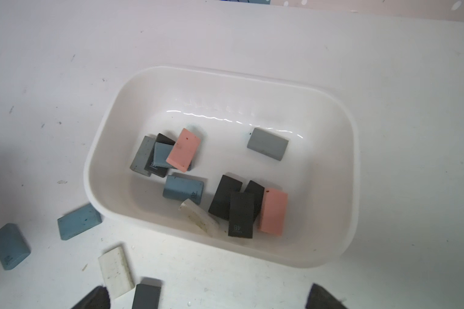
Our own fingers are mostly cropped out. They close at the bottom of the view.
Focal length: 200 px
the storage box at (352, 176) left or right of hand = right
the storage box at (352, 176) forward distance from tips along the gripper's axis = 0.101 metres
